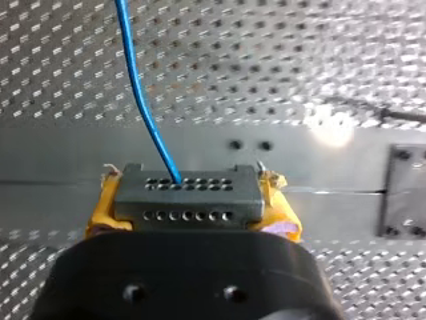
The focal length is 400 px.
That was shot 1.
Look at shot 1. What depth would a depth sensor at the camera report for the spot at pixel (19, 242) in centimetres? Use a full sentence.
The camera sees the spot at pixel (19, 242) at a depth of 43.3 cm.
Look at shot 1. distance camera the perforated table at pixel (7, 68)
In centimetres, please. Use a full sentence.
Measured from the camera, the perforated table at pixel (7, 68) is 39.7 cm away.
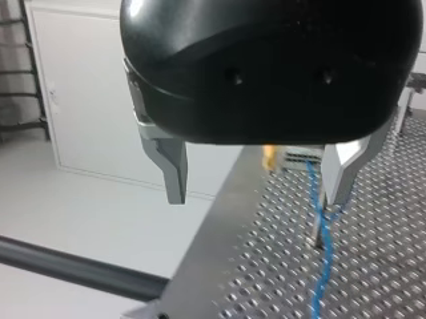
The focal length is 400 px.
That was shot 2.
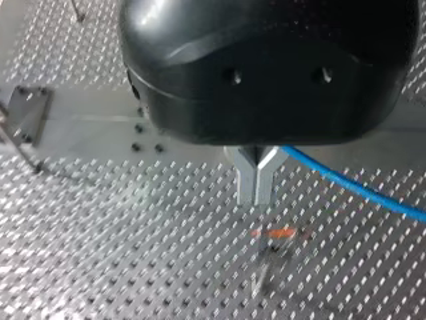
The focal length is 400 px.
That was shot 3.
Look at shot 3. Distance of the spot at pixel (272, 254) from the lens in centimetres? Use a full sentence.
Judging by eye, the spot at pixel (272, 254) is 44.7 cm from the camera.
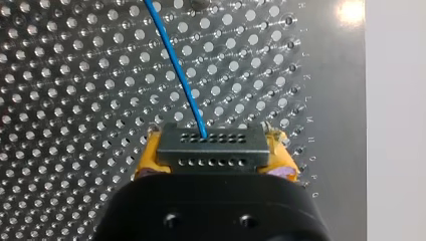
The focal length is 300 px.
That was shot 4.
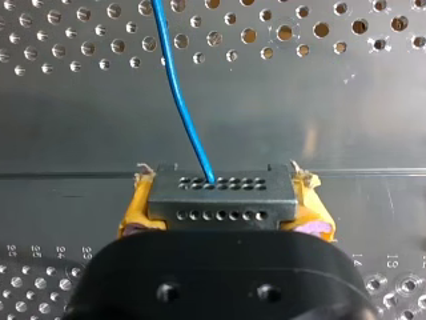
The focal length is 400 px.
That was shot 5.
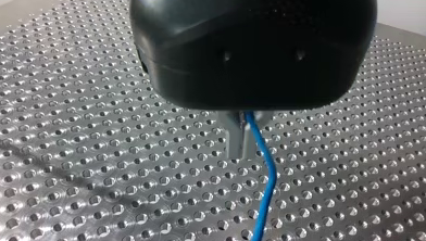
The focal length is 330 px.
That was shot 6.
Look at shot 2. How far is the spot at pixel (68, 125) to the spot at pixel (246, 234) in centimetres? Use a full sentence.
Measured point to point, the spot at pixel (68, 125) and the spot at pixel (246, 234) are 146.4 cm apart.
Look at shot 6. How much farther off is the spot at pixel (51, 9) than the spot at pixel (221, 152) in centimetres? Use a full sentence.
Relative to the spot at pixel (221, 152), the spot at pixel (51, 9) is further back by 16.5 cm.
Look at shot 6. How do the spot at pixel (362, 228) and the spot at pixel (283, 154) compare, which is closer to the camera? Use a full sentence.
Between the spot at pixel (362, 228) and the spot at pixel (283, 154), the one closer to the camera is the spot at pixel (362, 228).
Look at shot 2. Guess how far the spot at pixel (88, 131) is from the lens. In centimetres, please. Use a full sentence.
Seen from the camera, the spot at pixel (88, 131) lies at a depth of 172.7 cm.
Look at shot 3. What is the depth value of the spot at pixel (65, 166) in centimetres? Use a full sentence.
The range from the camera to the spot at pixel (65, 166) is 51.5 cm.
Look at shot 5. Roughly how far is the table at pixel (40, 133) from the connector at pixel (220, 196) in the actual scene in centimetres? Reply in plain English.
Straight-line distance, the table at pixel (40, 133) to the connector at pixel (220, 196): 20.2 cm.
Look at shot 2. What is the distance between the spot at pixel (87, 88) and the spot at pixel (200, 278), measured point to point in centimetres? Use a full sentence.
As the crow flies, the spot at pixel (87, 88) to the spot at pixel (200, 278) is 138.8 cm.
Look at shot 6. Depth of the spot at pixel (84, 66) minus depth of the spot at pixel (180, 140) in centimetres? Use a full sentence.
Behind the spot at pixel (180, 140), at a greater camera distance, sits the spot at pixel (84, 66), by 6.6 cm.
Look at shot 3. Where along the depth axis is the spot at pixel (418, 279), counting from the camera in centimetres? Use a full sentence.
The camera is separated from the spot at pixel (418, 279) by 42.9 cm.
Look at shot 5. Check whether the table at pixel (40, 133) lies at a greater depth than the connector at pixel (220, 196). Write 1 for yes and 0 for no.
1
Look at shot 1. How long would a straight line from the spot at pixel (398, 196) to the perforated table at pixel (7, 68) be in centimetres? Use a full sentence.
The 3D distance between the spot at pixel (398, 196) and the perforated table at pixel (7, 68) comes to 43.0 cm.
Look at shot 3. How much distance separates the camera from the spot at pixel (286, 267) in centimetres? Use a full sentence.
The estimated depth of the spot at pixel (286, 267) from the camera is 43.8 cm.
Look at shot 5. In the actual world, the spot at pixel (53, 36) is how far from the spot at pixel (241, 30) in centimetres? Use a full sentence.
The actual distance between the spot at pixel (53, 36) and the spot at pixel (241, 30) is close to 12.1 cm.
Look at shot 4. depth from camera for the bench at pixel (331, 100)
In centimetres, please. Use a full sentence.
The estimated depth of the bench at pixel (331, 100) from the camera is 30.3 cm.
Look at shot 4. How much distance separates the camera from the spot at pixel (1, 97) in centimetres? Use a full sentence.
The distance between the lens and the spot at pixel (1, 97) is 30.7 cm.
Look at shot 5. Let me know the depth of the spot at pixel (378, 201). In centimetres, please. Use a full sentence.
The z-distance from the camera to the spot at pixel (378, 201) is 22.9 cm.
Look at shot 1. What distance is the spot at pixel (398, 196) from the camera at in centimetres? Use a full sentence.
The distance between the lens and the spot at pixel (398, 196) is 44.6 cm.
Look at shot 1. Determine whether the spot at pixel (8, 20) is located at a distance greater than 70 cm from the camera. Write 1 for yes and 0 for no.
0
